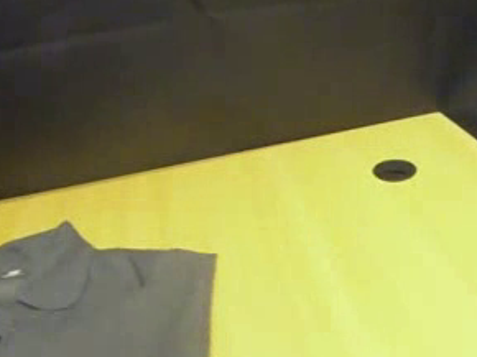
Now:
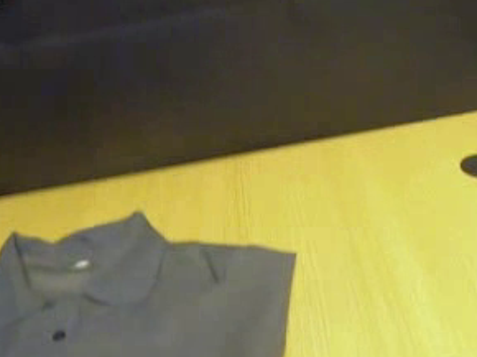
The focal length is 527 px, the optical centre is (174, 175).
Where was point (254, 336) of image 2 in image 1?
[180, 334]
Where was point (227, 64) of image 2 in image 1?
[149, 80]
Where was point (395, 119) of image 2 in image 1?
[311, 130]
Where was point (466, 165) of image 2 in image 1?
[379, 170]
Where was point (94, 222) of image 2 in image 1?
[24, 234]
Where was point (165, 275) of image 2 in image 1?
[93, 280]
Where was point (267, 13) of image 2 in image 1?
[187, 31]
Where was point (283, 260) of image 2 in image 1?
[205, 262]
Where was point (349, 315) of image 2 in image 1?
[270, 310]
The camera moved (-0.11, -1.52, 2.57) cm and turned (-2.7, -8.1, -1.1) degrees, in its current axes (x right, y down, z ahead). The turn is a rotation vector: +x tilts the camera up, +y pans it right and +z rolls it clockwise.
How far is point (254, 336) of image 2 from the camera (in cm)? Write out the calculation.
Match in image 1: (180, 334)
Lens distortion: too large to triangulate
Depth by eye ~ 39.0 cm
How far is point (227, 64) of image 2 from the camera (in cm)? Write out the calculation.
Match in image 1: (149, 80)
Lens distortion: too large to triangulate
Depth by eye ~ 58.6 cm
